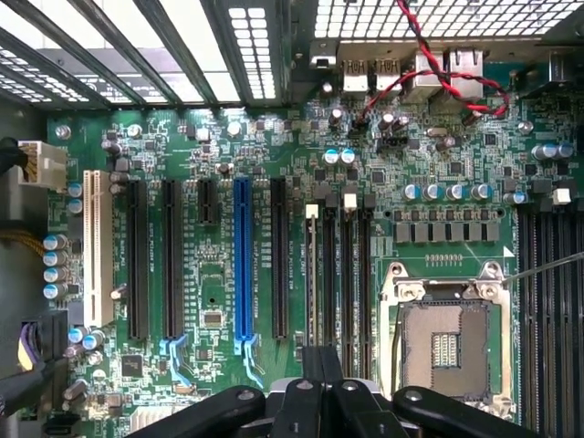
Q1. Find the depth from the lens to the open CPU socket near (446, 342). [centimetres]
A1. Depth: 20.8 centimetres.

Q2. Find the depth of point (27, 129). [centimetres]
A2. Depth: 20.1 centimetres.

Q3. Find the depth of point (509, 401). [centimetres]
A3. Depth: 20.7 centimetres.

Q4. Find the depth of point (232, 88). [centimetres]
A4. Depth: 18.5 centimetres.

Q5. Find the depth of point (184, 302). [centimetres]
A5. Depth: 20.8 centimetres.

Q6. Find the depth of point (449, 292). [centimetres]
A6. Depth: 20.8 centimetres.

